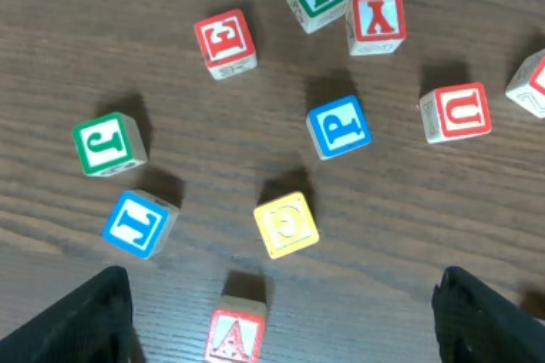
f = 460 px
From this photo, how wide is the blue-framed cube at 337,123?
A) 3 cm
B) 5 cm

A) 3 cm

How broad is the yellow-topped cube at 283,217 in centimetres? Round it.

3 cm

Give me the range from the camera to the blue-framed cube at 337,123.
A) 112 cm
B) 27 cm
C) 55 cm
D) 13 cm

B) 27 cm

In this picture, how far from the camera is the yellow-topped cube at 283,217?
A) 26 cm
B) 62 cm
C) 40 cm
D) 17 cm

A) 26 cm

